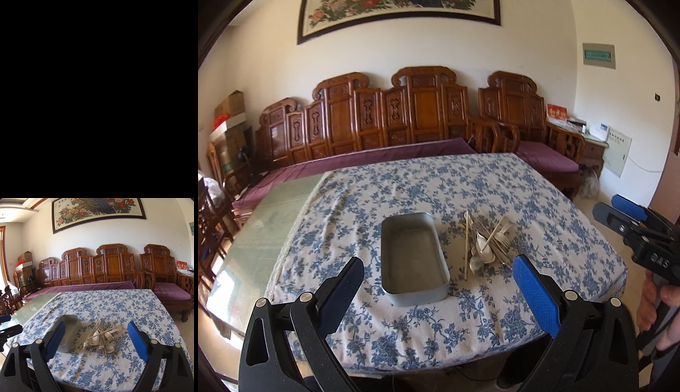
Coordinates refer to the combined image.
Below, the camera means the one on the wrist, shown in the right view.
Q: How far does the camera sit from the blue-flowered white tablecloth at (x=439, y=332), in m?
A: about 0.269 m
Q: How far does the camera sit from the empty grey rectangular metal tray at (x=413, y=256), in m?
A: about 0.408 m
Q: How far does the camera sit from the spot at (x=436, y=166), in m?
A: about 0.791 m
